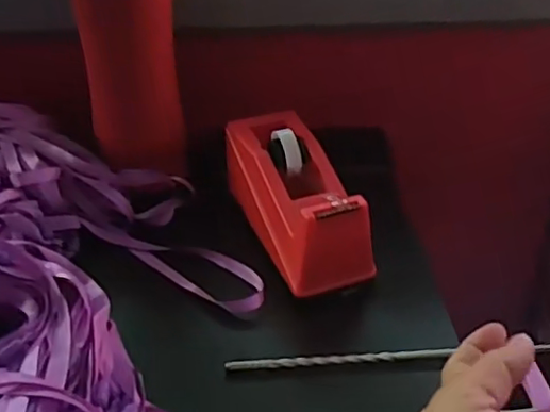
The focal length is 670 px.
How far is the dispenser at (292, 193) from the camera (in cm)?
48.3
